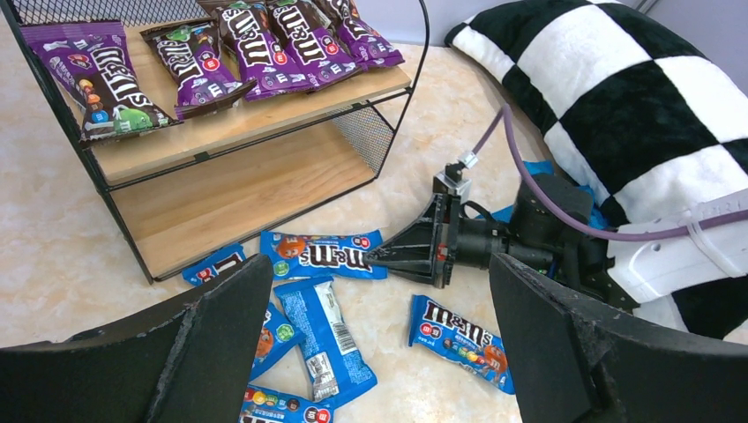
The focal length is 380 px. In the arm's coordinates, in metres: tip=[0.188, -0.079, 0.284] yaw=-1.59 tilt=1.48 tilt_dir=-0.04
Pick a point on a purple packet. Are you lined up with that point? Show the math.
Purple packet: at (78, 48)
Going straight down, the gripper lands at: (307, 388)
Gap right in the picture ≈ -0.208 m
Gap up in the picture ≈ 0.186 m
Picture right, in the arm's axes = (cos(yaw), sin(yaw)) = (cos(-1.59), sin(-1.59)) = (-0.019, -1.000)
Picture up, in the arm's axes = (-sin(yaw), cos(yaw)) = (1.000, -0.019)
Move = gap right × picture right + gap up × picture up = -0.208 × (-0.019, -1.000) + 0.186 × (1.000, -0.019) = (0.190, 0.204) m
New position = tip + move = (0.188, -0.079) + (0.190, 0.204) = (0.378, 0.125) m
Length of the move = √(0.190² + 0.204²) = 0.279 m
Lined up (within 0.02 m)? 0.279 ≥ 0.02, so no
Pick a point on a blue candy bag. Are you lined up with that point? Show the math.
Blue candy bag: at (341, 374)
Going straight down, the gripper lands at: (307, 388)
Gap right in the picture ≈ 0.030 m
Gap up in the picture ≈ 0.011 m
Picture right, in the arm's axes = (cos(yaw), sin(yaw)) = (cos(-1.59), sin(-1.59)) = (-0.019, -1.000)
Picture up, in the arm's axes = (-sin(yaw), cos(yaw)) = (1.000, -0.019)
Move = gap right × picture right + gap up × picture up = 0.030 × (-0.019, -1.000) + 0.011 × (1.000, -0.019) = (0.010, -0.030) m
New position = tip + move = (0.188, -0.079) + (0.010, -0.030) = (0.198, -0.109) m
Length of the move = √(0.010² + (-0.030)²) = 0.032 m
Lined up (within 0.02 m)? 0.032 ≥ 0.02, so no
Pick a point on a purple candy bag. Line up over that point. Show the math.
Purple candy bag: at (325, 62)
Going straight down, the gripper lands at: (307, 388)
Gap right in the picture ≈ -0.030 m, ignoring height (the point only appears right of the landing spot because of the viewpoint)
Gap up in the picture ≈ 0.241 m
Picture right, in the arm's axes = (cos(yaw), sin(yaw)) = (cos(-1.59), sin(-1.59)) = (-0.019, -1.000)
Picture up, in the arm's axes = (-sin(yaw), cos(yaw)) = (1.000, -0.019)
Move = gap right × picture right + gap up × picture up = -0.030 × (-0.019, -1.000) + 0.241 × (1.000, -0.019) = (0.242, 0.025) m
New position = tip + move = (0.188, -0.079) + (0.242, 0.025) = (0.430, -0.054) m
Length of the move = √(0.242² + 0.025²) = 0.243 m
Lined up before the move (within 0.02 m)? 0.243 ≥ 0.02, so no
